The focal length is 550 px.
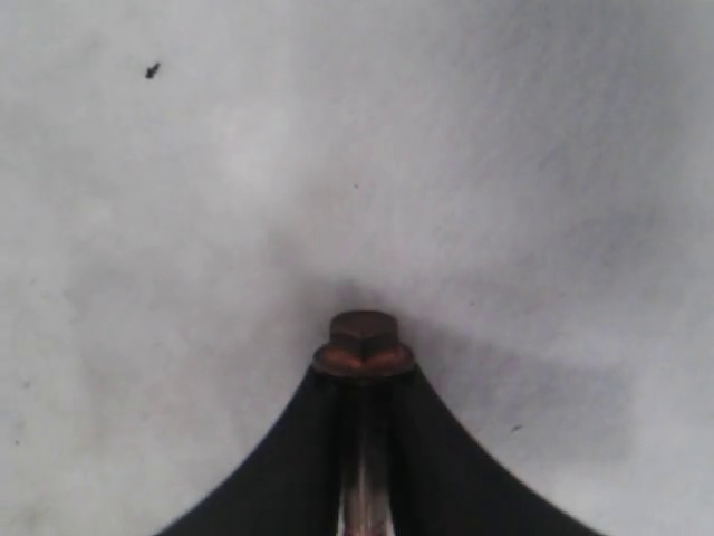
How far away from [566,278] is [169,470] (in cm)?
9.7

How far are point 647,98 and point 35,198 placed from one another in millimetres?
126

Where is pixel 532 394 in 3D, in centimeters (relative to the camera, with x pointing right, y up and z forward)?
(3.7, -3.2, 11.9)

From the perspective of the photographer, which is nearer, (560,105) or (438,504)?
(438,504)

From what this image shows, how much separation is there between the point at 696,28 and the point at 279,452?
0.355 ft

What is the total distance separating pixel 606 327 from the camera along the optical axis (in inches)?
4.56

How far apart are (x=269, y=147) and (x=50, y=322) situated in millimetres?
62

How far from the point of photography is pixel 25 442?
12.6 centimetres

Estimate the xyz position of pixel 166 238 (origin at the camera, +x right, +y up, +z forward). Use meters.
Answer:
(-0.040, 0.001, 0.117)

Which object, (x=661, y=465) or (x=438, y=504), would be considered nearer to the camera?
(x=438, y=504)

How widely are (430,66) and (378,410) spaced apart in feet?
0.220

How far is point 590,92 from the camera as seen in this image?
109mm

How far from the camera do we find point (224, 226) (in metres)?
0.116

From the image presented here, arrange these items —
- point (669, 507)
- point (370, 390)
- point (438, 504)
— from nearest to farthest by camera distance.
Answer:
point (438, 504) < point (370, 390) < point (669, 507)

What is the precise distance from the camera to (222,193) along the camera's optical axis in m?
0.115

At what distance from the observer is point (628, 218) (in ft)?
0.369

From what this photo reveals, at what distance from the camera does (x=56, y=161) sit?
11.6 cm

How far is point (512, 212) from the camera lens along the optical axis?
113mm

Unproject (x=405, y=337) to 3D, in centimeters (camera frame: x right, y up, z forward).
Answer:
(1.0, -2.0, 11.8)

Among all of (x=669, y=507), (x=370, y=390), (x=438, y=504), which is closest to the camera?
(x=438, y=504)

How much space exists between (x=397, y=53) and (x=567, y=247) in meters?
0.052

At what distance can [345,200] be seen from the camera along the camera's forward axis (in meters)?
0.114

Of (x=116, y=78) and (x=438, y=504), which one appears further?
(x=116, y=78)
